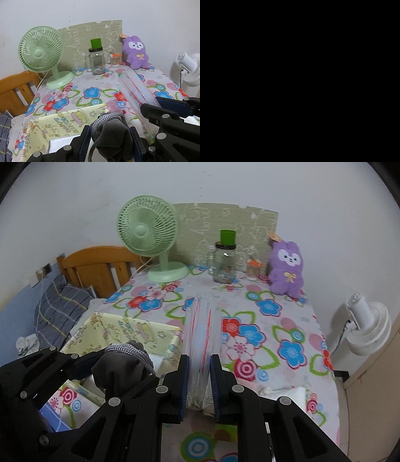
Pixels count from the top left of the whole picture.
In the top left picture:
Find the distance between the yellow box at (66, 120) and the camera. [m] 0.222 metres.
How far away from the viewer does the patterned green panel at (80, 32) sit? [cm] 57.6 centimetres.
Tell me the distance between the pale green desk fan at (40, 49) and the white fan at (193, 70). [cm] 93.6 centimetres.
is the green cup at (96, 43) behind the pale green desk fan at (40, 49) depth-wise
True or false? True.
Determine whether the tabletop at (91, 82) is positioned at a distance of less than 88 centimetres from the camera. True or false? True.
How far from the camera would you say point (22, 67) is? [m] 0.587 metres.
